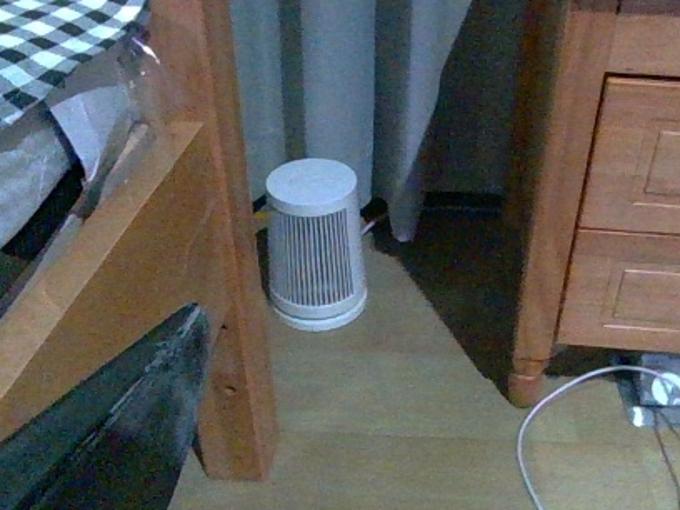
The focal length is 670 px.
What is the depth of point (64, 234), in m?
0.329
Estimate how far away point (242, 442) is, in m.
0.641
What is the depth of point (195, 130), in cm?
45.0
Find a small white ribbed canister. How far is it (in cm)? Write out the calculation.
Location: (317, 244)
Edge pixels: (313, 158), (319, 330)
Size in the image = sqrt((319 - 313)^2 + (330 - 158)^2) = 172 px
Physical size ≈ 22.2 cm
Distance from the camera = focal length * physical size / size in the image = 670 * 22.2 / 172 = 86.5 cm
